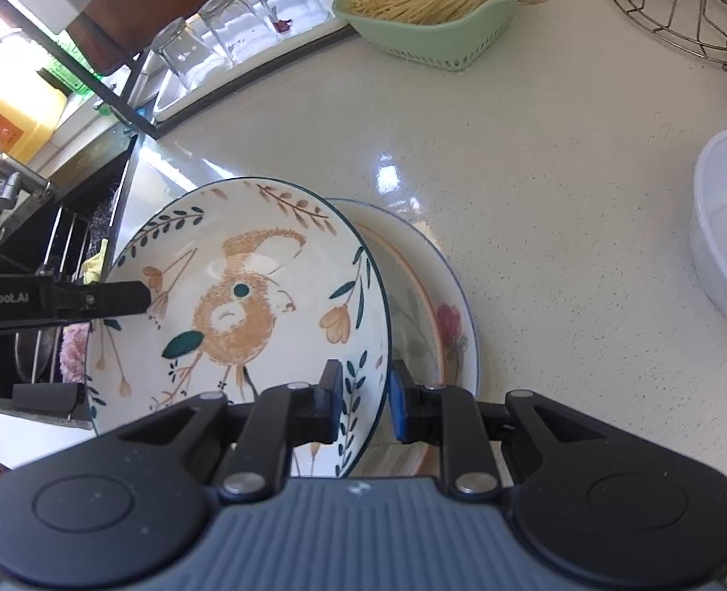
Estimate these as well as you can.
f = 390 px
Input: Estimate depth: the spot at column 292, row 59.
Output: 34.5 centimetres
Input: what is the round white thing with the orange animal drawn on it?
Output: it's a decorated plate.
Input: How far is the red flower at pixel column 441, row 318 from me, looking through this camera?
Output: 18.5 centimetres
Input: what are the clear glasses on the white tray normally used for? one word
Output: drinking
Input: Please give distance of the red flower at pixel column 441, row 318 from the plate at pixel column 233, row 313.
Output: 10.6 centimetres
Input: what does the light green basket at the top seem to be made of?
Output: it looks like it's made of plastic.
